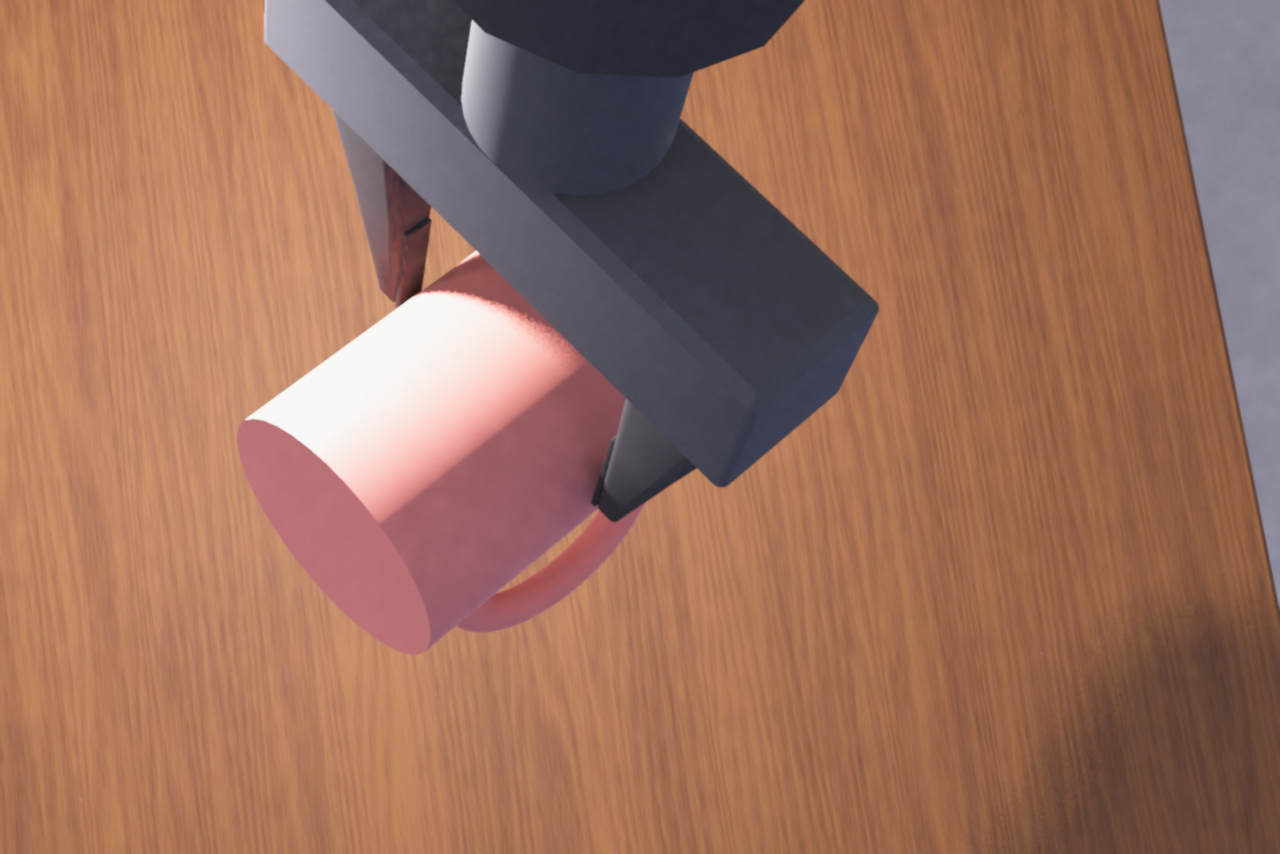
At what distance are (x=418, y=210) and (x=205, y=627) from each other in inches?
13.02

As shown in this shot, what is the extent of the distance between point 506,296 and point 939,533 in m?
0.329

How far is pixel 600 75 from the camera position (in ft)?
1.321

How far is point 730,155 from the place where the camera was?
84.8 centimetres

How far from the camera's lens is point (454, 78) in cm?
44.9

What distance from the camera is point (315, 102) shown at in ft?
2.789

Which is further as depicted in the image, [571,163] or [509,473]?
[509,473]

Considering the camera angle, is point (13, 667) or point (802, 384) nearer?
point (802, 384)

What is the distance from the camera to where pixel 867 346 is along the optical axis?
0.836 m

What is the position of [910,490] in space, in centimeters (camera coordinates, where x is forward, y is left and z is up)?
(82.7, -10.0, -2.4)

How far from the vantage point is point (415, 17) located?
1.491 ft

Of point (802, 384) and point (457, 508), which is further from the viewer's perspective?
point (457, 508)

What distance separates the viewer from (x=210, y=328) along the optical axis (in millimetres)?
836

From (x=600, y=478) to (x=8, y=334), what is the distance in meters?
0.379

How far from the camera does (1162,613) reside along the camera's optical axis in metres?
0.820

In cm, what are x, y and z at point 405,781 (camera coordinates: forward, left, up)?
(80.9, 8.5, -12.9)

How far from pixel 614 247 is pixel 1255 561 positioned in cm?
45.9
